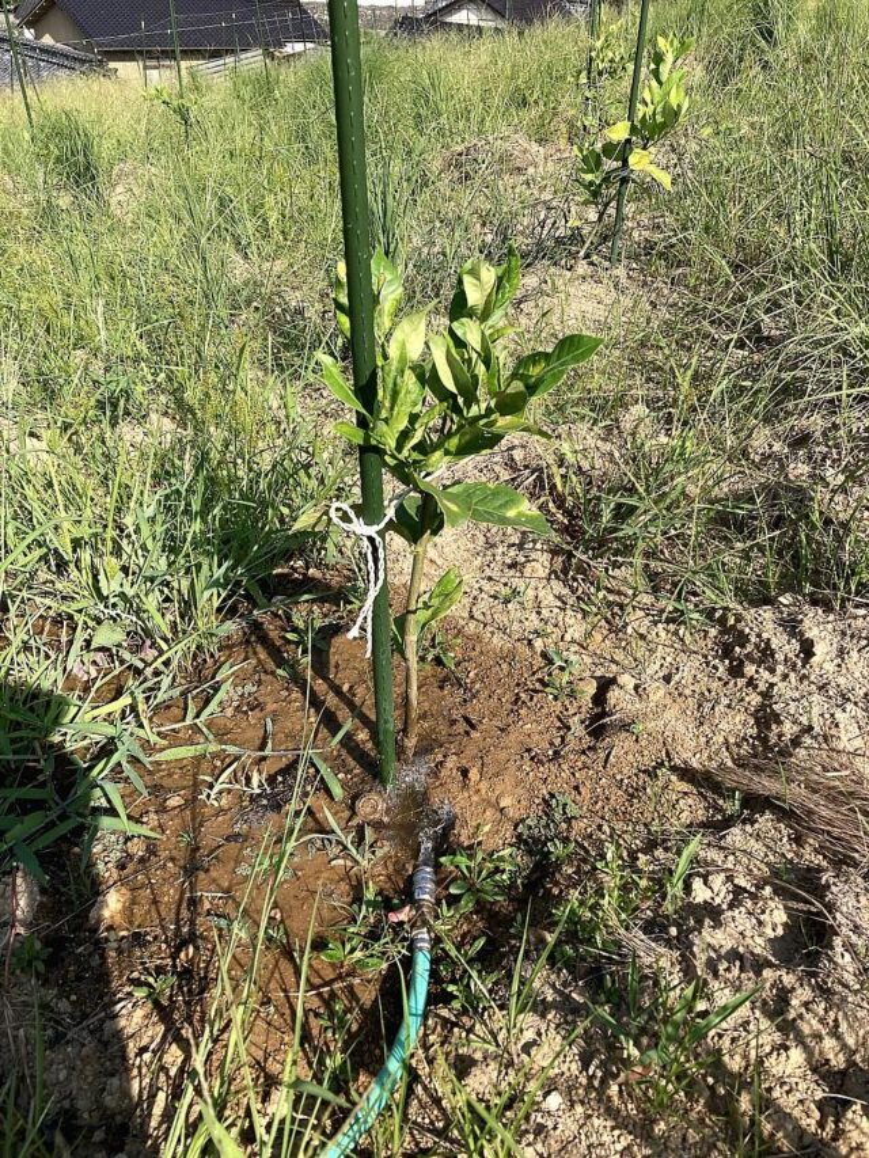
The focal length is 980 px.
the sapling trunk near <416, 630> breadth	12 mm.
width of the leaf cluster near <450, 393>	185 mm.
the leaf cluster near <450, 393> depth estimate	707 mm.
